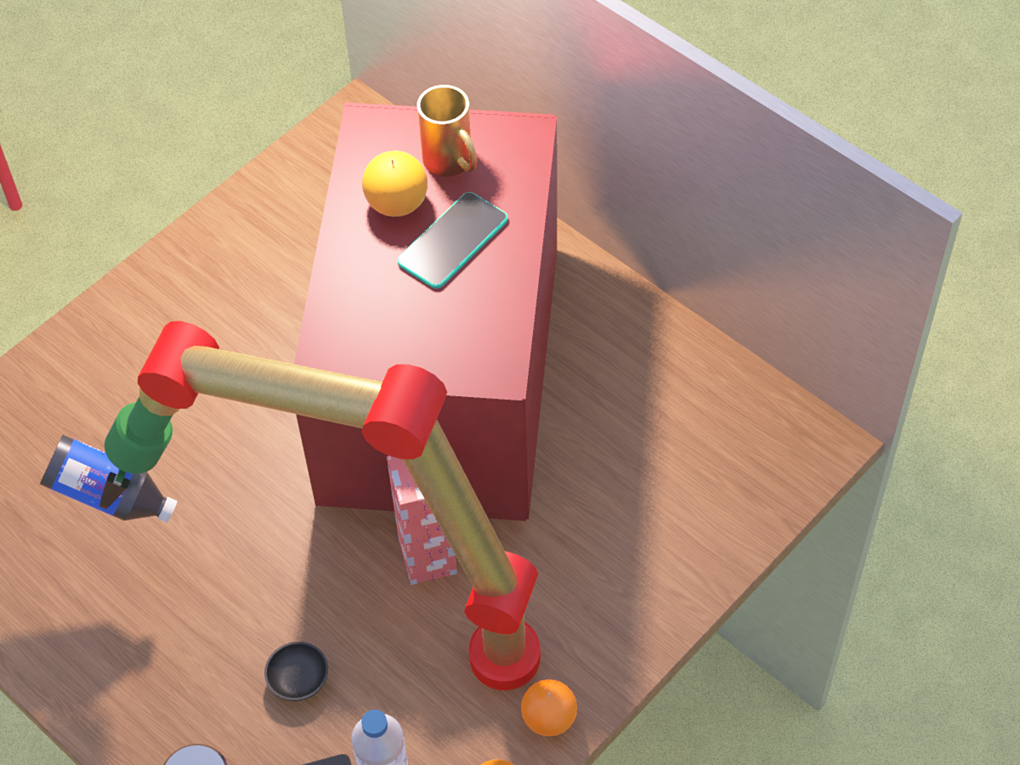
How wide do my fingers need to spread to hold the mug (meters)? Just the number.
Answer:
0.06
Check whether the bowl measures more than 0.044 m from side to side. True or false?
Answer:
true
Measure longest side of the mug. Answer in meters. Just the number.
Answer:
0.12
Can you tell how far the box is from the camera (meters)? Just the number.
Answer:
2.36
